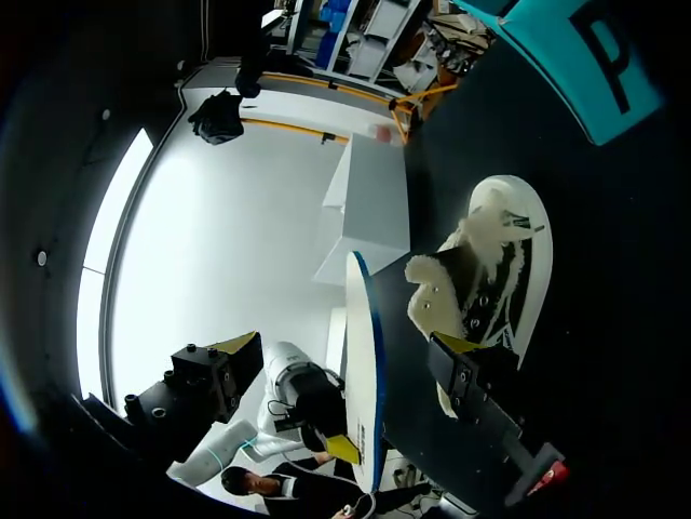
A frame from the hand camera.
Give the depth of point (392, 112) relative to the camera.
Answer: Approximately 172.8 centimeters
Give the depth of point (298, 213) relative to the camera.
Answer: Approximately 165.0 centimeters
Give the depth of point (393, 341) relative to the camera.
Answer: Approximately 43.1 centimeters
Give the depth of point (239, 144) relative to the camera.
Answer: Approximately 162.0 centimeters
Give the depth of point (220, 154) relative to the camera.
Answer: Approximately 157.8 centimeters
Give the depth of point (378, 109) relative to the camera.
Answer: Approximately 186.6 centimeters
